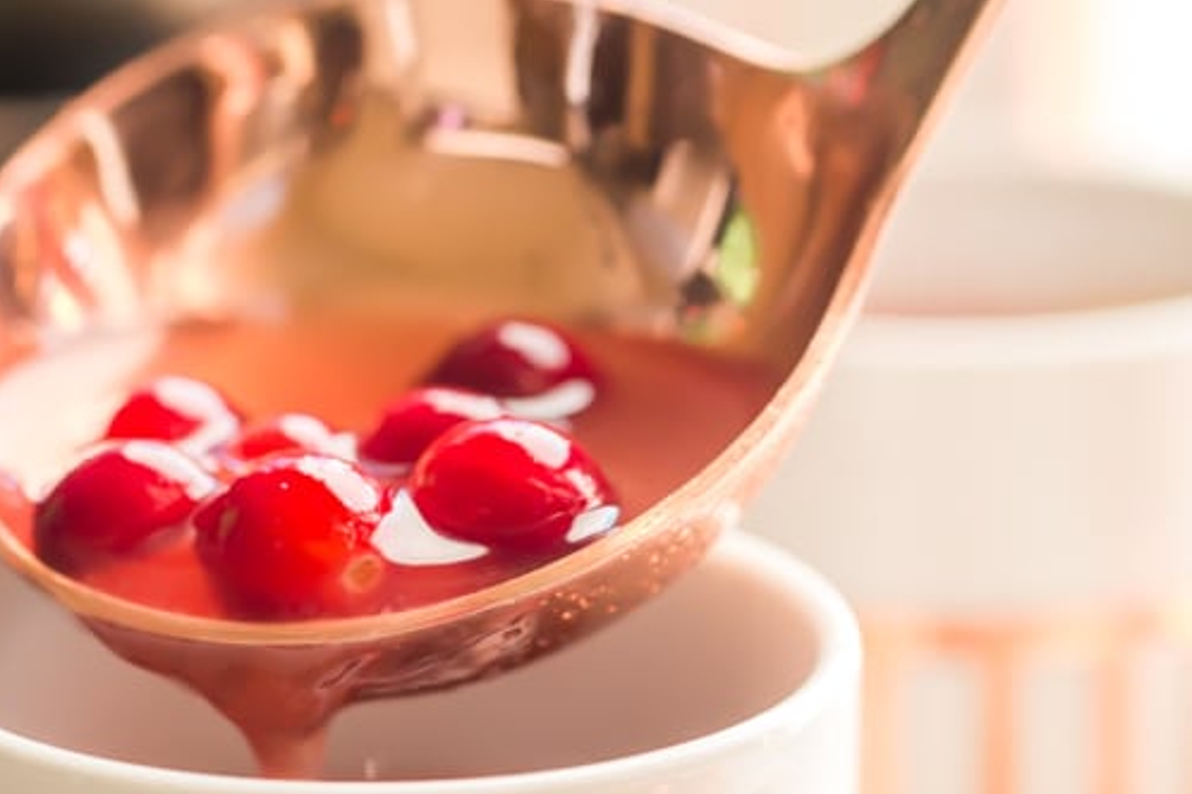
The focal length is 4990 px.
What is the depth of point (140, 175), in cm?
45.7
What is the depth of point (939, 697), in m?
0.50
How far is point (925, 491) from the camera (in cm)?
49.5
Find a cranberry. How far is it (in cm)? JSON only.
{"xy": [508, 486], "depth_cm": 40.2}
